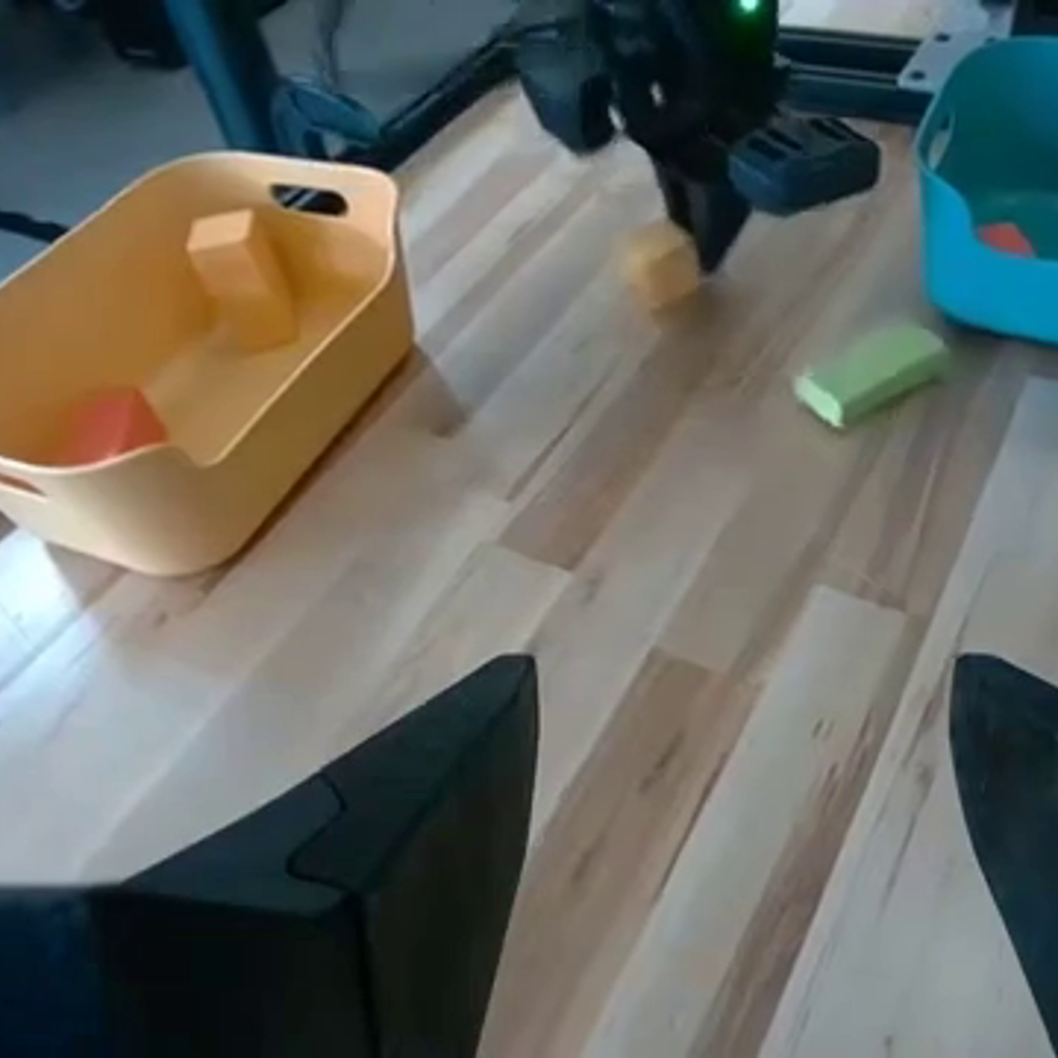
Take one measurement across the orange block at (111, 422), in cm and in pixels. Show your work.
True size ≈ 4.0 cm
Endpoints: (62, 438), (154, 410)
Apparent size = √((154 − 62)² + (438 − 410)²) = 96 px
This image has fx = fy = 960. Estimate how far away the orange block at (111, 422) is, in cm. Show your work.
Depth = focal length × true size ÷ apparent size = 960 × 4.0 ÷ 96 = 40.0 cm
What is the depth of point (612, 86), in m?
0.374
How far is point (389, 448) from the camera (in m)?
0.432
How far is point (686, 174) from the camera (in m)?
0.420
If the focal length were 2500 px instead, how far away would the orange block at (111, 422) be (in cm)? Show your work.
Depth = focal length × true size ÷ apparent size = 2500 × 4.0 ÷ 96 = 104.2 cm
